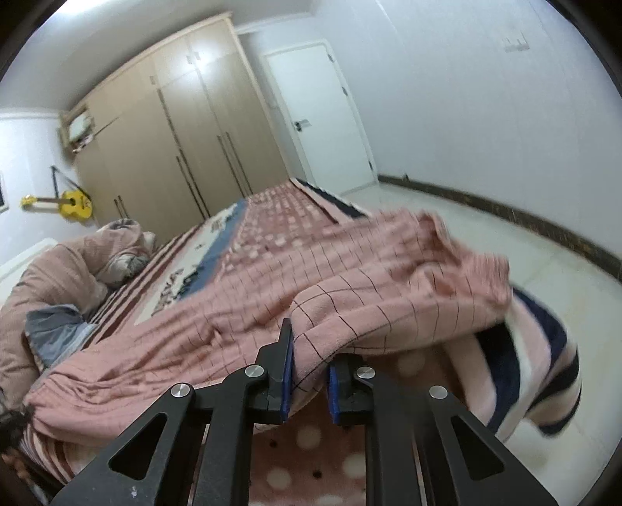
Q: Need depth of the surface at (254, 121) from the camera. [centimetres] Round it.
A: 185 centimetres
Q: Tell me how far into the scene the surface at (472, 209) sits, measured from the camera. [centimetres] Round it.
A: 138 centimetres
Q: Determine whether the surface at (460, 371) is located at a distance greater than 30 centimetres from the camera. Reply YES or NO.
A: NO
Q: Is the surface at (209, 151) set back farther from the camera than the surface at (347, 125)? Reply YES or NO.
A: NO
